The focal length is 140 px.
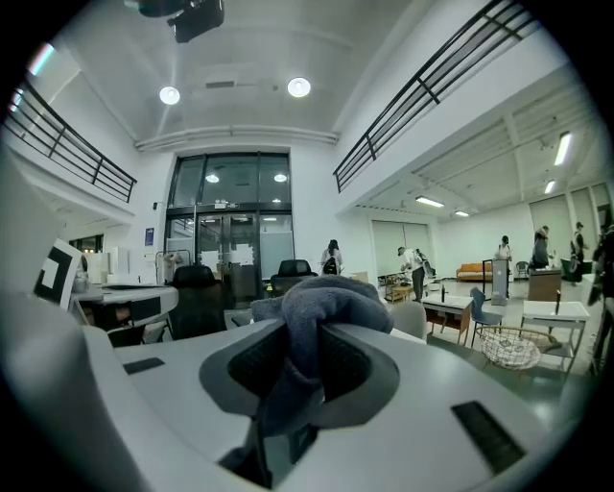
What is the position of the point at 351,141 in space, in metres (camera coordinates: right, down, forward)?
(1.216, -2.719, 3.057)

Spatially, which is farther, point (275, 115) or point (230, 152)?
point (230, 152)

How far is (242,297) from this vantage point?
11.097 ft

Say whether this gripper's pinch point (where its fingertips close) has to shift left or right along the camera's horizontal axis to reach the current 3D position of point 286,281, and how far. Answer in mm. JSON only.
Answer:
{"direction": "left", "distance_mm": 166}

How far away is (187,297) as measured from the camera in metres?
0.94

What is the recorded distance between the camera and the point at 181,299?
906 millimetres

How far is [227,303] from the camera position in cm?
326.8

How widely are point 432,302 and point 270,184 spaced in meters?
4.32

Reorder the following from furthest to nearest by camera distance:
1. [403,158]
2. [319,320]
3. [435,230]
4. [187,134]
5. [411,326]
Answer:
[435,230], [187,134], [403,158], [411,326], [319,320]

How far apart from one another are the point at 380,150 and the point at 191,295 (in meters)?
3.49

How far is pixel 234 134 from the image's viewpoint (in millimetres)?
3175

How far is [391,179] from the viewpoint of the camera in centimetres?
205.6

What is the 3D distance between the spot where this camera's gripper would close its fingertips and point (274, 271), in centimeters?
364.9

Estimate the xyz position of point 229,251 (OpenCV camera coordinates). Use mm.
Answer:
(-1837, 34, 3406)

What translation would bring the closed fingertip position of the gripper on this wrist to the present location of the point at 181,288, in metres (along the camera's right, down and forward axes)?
(-0.952, 0.254, 0.824)

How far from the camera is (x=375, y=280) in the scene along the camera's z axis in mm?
4007

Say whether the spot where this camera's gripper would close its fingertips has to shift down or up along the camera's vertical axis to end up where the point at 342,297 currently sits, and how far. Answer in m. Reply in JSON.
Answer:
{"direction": "up", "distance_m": 0.018}

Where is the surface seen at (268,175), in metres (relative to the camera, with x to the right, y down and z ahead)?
(-1.008, -2.139, 3.841)

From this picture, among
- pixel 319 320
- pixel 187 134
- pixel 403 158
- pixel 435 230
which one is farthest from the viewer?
pixel 435 230

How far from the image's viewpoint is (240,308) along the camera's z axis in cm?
333.4

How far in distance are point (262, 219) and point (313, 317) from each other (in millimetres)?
3857

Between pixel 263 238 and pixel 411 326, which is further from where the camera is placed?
pixel 263 238

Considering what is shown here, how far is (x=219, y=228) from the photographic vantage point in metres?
3.38

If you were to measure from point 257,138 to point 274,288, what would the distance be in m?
4.28

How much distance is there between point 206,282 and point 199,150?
4.35 metres

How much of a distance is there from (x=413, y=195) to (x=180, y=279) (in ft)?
15.38
